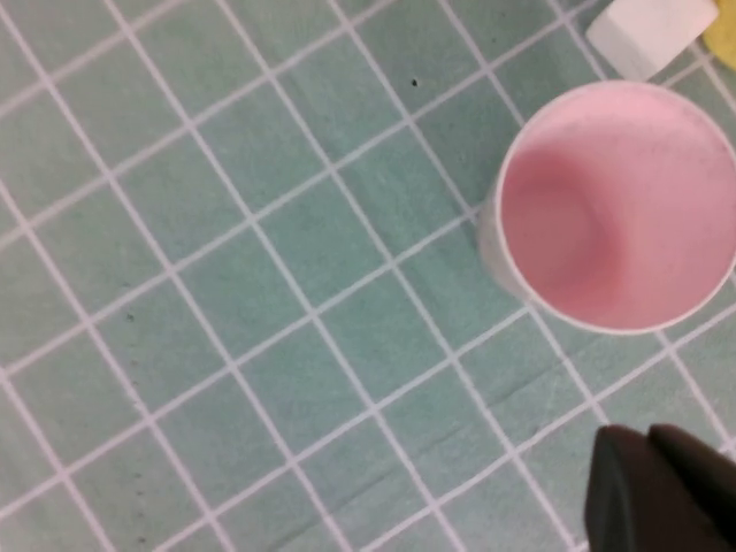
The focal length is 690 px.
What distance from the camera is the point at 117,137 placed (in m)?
0.303

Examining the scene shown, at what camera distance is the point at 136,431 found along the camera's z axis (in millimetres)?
299

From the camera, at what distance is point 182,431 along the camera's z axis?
0.983ft

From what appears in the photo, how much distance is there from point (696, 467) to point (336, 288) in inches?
8.55

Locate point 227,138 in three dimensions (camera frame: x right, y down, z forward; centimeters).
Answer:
(-5.8, -6.5, 30.5)

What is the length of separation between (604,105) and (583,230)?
8.3cm

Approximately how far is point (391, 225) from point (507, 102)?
76 mm

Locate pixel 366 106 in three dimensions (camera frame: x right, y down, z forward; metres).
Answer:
(0.003, -0.080, 0.308)

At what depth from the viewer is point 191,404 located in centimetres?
30.0

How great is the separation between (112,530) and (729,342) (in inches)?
11.11

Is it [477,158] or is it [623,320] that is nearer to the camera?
[623,320]

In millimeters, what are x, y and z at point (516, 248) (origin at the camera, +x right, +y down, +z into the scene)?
(70, -16, 309)

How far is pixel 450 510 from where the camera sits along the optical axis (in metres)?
0.304

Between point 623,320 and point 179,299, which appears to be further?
point 179,299

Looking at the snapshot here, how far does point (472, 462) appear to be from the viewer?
305 millimetres

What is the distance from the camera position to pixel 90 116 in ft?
0.993

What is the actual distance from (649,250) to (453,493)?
5.15 inches

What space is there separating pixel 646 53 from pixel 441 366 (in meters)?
0.156

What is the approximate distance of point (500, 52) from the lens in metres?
0.313

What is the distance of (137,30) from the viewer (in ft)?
1.001

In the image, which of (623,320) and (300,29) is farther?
(300,29)
